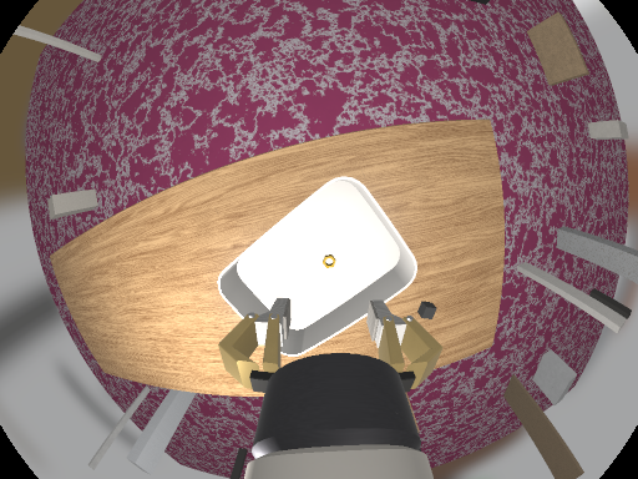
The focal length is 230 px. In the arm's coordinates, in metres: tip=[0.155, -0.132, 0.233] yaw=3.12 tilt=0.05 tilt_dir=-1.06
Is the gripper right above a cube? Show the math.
Cube: pixel (426, 309)
Going straight down, the gripper lands at: (328, 243)
Error right in the picture: about 0.186 m
Error up in the picture: about -0.113 m
Picture right, in the arm's axes = (cos(yaw), sin(yaw)) = (cos(3.12), sin(3.12)) = (-1.000, 0.022)
Picture up, in the arm's axes = (-sin(yaw), cos(yaw)) = (-0.022, -1.000)
Move = error right * picture right + error up * picture up = 0.186 * (-1.000, 0.022) + (-0.113) * (-0.022, -1.000) = (-0.184, 0.117) m
New position = tip + move = (0.155, -0.132) + (-0.184, 0.117) = (-0.029, -0.015) m
Distance to move = sqrt((-0.184)^2 + 0.117^2) = 0.218 m
Lined up (within 0.02 m)? 0.218 >= 0.02, so no
